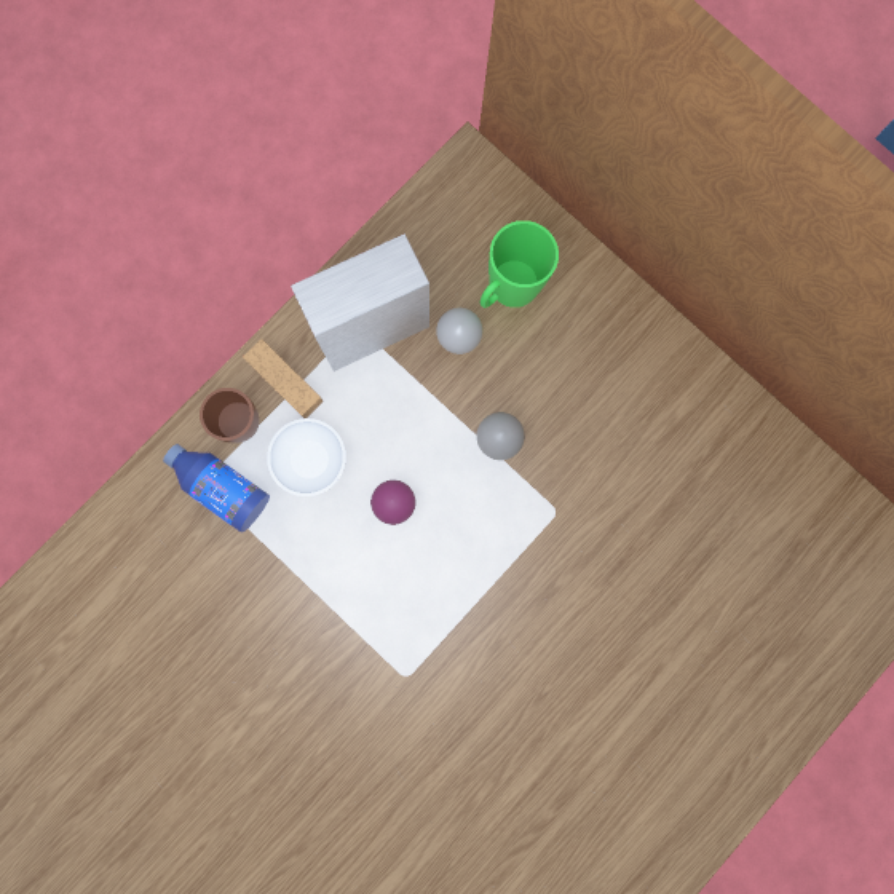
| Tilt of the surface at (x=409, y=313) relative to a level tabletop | 90 deg |
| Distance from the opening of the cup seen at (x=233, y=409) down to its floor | 6 centimetres |
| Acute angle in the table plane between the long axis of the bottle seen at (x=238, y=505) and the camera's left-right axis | 35 deg |
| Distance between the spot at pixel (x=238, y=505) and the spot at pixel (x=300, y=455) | 11 centimetres |
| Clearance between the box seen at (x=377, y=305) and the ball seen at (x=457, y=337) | 1 centimetre |
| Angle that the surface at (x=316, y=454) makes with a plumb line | 89 deg |
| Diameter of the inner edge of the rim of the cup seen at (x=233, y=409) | 6 centimetres |
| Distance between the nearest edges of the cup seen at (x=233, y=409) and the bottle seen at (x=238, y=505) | 2 centimetres |
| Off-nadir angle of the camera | 7 deg |
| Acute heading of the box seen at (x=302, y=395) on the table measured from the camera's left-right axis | 45 deg |
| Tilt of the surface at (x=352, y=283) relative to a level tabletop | 0 deg |
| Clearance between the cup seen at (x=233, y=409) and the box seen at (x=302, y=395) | 3 centimetres |
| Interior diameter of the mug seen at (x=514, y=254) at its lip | 8 centimetres |
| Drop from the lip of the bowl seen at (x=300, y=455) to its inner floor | 3 centimetres |
